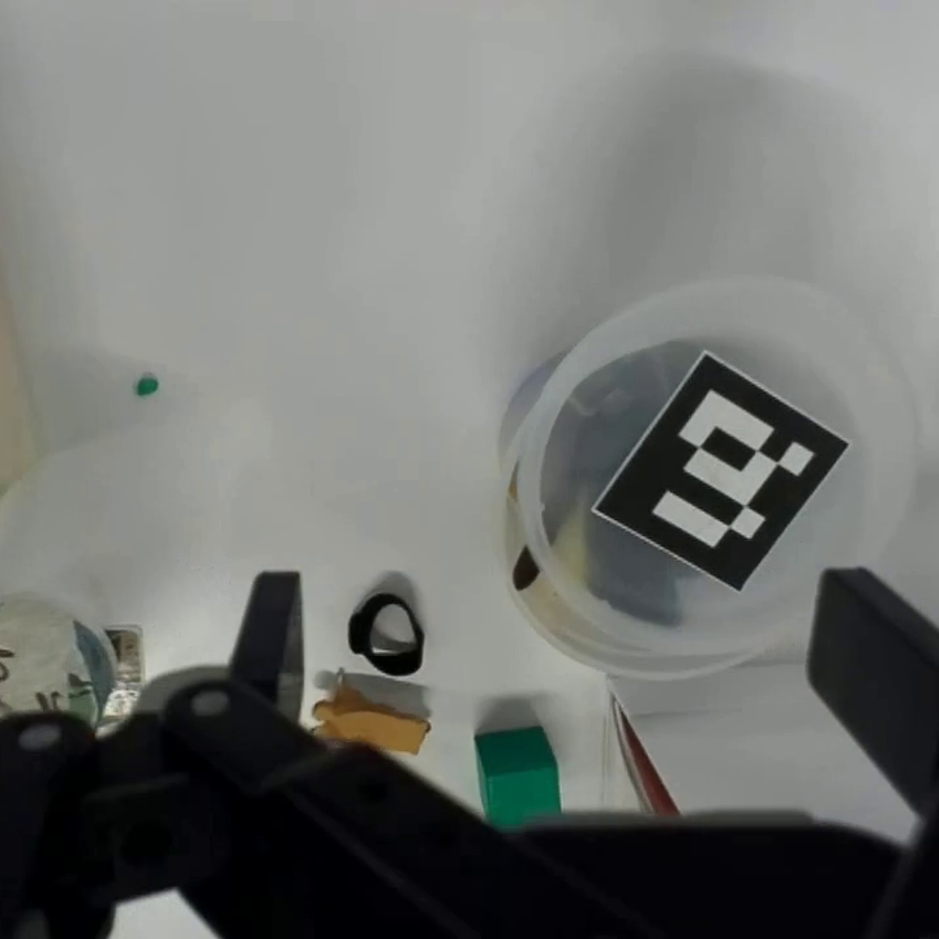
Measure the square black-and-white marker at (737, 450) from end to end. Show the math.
True span ≈ 5.8 cm
Endpoints: (669, 552), (775, 396)
Span in the image = √((775 - 669)² + (552 - 396)²) = 189 px
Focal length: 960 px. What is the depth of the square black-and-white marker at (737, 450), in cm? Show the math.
Depth = focal length · true span / span in the image = 960 · 5.8 / 189 = 29.5 cm
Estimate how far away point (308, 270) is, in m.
0.34
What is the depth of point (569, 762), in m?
0.42
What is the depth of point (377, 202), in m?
0.34
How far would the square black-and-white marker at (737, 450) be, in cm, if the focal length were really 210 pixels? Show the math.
Depth = focal length · true span / span in the image = 210 · 5.8 / 189 = 6.4 cm
